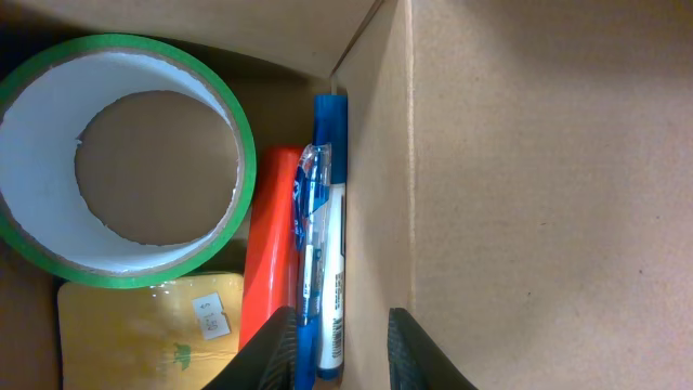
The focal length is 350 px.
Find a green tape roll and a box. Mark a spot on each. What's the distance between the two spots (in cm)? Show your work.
Green tape roll: pixel (128, 53), depth ~ 12.3 cm
Box: pixel (521, 210), depth ~ 10.4 cm
Difference across the image ~ 14.0 cm
Depth difference = 12.3 - 10.4 = 1.9 cm
Straight-line distance = sqrt(difference across the image**2 + depth difference**2) = sqrt(14.0**2 + 1.9**2) = 14.1 cm
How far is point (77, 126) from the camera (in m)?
0.156
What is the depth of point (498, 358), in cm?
10.4
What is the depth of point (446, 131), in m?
0.097
